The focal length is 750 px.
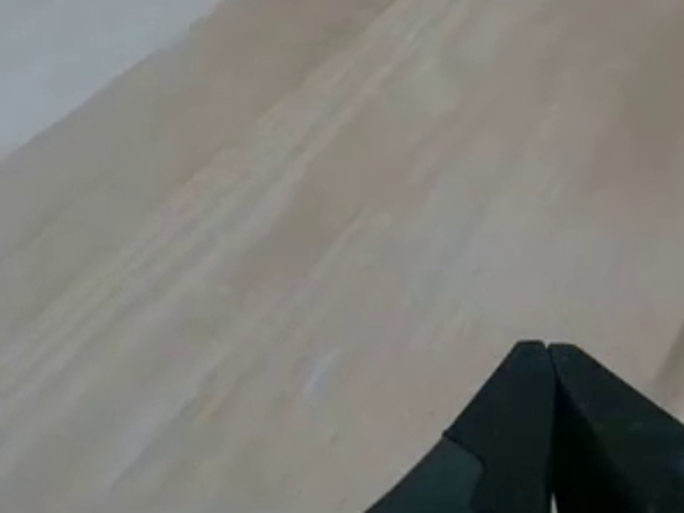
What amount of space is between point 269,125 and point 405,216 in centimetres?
5.4

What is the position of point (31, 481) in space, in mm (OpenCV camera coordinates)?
(-67, 49, 179)

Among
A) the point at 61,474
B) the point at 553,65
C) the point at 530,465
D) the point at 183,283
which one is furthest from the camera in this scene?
the point at 553,65

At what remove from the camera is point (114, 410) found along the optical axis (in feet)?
0.616

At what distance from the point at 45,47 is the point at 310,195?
107 millimetres

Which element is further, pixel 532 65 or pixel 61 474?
pixel 532 65

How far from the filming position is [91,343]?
0.651 feet

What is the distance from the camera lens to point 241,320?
0.655 feet

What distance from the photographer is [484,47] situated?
10.22 inches

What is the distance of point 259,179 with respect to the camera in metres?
0.227

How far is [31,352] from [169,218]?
0.049 m

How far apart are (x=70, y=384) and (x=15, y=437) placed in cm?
1.6

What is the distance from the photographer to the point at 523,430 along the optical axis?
0.246 ft

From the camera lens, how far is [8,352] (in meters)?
0.198

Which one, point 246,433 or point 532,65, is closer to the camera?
point 246,433

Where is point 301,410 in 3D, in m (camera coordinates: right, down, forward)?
(-0.009, 0.037, 0.185)

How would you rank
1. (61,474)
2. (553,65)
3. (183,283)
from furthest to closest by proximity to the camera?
(553,65) > (183,283) > (61,474)

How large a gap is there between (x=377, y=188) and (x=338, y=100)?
39 mm

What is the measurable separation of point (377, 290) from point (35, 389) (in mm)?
84

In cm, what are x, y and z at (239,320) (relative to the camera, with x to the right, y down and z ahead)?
(-2.5, 1.6, 20.0)

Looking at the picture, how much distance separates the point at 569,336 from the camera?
0.192 meters

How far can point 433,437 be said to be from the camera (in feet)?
0.586

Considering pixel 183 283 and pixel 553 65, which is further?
pixel 553 65
